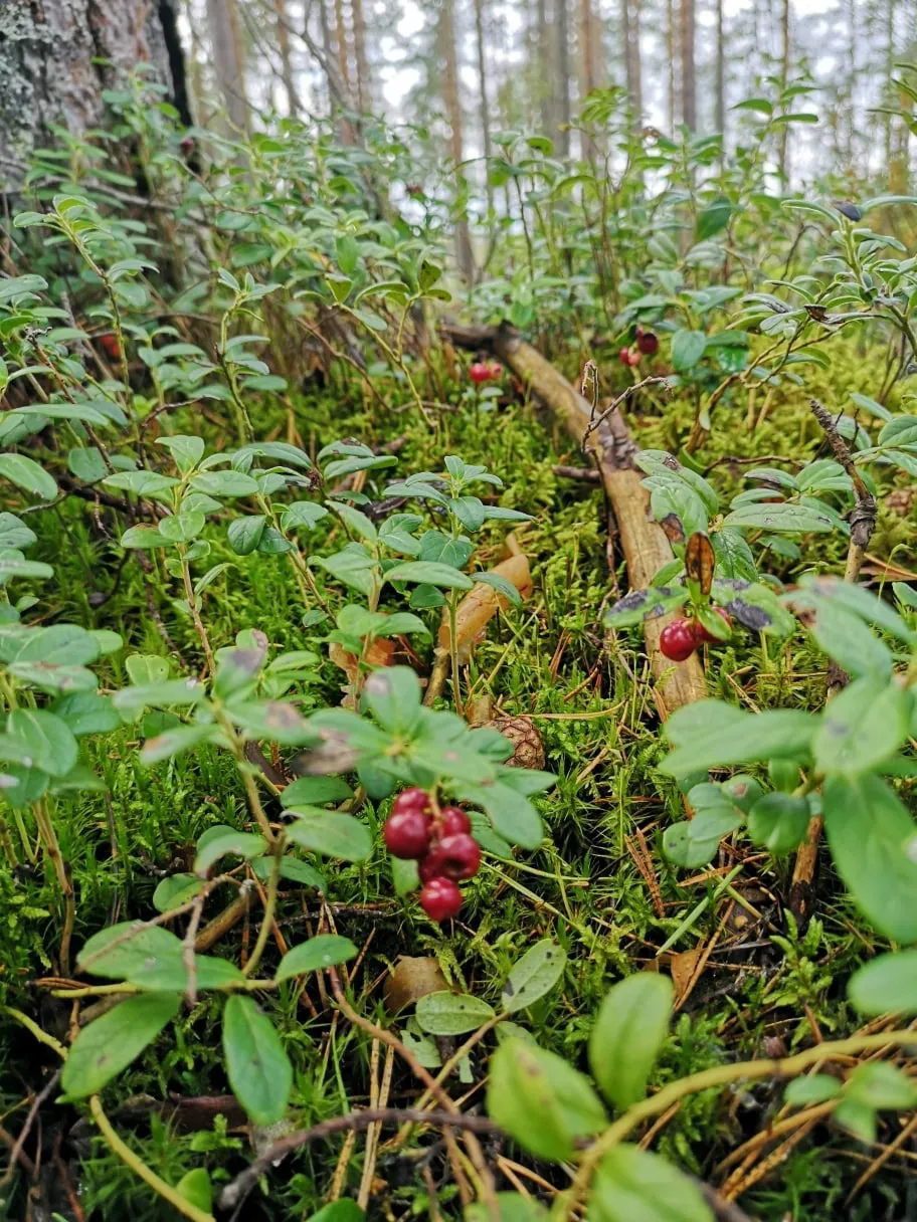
(1) How far off is the small twig at [343, 1127] from whoever took this picture?
Solution: I'd say 15.7 centimetres.
(2) Which sits in front relative to the camera, the spot at [39, 931] or the cluster of red berries at [433, 849]?
Solution: It's the cluster of red berries at [433, 849].
(3) So how far away from us is the thin stem at [266, 910] in this picture?
Solution: Roughly 17.1 centimetres from the viewpoint.
(4) Taking 12 centimetres as the threshold, is the green leaf at [732, 736] beyond it from the camera?
Solution: Yes
(5) How far away from the viewer does the spot at [48, 966] sit?
Solution: Its depth is about 19.9 centimetres.
(6) In this photo, does the spot at [348, 912] lie less than 9 centimetres from the point the shot was taken from?
Solution: No
